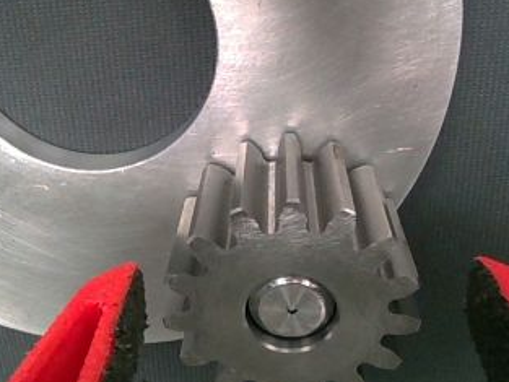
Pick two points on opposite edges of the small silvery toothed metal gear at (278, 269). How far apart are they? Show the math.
Actual size ≈ 3.8 cm
Endpoints: (169, 269), (415, 269)
Size in pixels = 415 - 169 = 246 px
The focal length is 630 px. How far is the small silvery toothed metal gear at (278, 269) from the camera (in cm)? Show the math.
Distance from the camera = focal length × actual size / size in pixels = 630 × 3.8 / 246 = 9.7 cm
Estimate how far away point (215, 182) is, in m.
0.11
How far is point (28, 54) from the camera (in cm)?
12.1
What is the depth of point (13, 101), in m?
0.12
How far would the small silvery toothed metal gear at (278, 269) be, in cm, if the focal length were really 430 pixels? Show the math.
Distance from the camera = focal length × actual size / size in pixels = 430 × 3.8 / 246 = 6.6 cm
